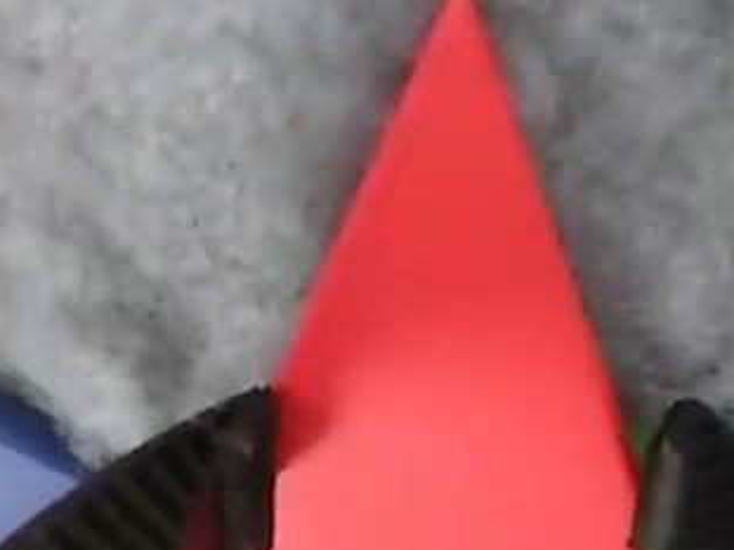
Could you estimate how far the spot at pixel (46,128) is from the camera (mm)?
115
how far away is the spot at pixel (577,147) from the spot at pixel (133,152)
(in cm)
4.8
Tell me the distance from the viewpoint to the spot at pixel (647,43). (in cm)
10.8
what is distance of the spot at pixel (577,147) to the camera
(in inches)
4.5
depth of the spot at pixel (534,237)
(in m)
0.114
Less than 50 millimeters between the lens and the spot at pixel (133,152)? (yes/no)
no
